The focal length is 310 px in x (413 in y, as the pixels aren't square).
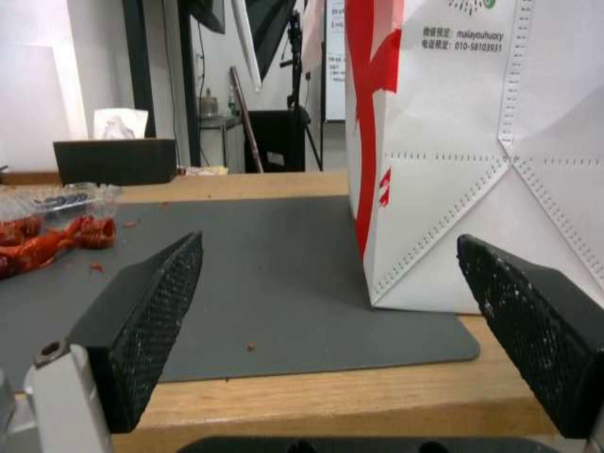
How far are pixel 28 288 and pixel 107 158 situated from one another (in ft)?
1.497

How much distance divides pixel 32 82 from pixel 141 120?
239 mm

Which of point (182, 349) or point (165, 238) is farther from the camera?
point (165, 238)

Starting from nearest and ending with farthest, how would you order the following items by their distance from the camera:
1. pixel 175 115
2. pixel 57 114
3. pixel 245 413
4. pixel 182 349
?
pixel 245 413, pixel 182 349, pixel 57 114, pixel 175 115

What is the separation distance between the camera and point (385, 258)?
23.8 centimetres

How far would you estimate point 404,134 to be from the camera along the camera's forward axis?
21.9 cm

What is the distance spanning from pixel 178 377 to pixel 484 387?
0.182 m

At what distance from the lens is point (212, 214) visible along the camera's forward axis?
17.81 inches

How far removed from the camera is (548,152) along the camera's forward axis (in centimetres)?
21.8

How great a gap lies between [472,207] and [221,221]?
31.3 cm

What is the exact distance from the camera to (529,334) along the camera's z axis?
0.088 meters

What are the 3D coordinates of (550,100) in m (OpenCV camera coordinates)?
(0.171, -0.065, 0.210)

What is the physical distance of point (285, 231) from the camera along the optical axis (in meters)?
0.398

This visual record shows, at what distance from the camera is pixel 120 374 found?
0.249ft

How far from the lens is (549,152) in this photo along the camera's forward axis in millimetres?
218

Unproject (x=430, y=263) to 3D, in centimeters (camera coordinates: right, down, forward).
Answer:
(10.0, 2.2, 23.8)

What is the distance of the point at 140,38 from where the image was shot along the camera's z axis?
0.878 meters

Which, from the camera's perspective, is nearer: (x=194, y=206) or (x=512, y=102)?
(x=512, y=102)

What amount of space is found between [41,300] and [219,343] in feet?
0.548

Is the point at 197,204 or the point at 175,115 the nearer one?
the point at 197,204

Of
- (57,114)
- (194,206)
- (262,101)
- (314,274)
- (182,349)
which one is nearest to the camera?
(182,349)

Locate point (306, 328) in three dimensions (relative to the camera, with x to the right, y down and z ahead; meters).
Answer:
(0.004, 0.057, 0.228)

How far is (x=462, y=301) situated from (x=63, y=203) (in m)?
0.452
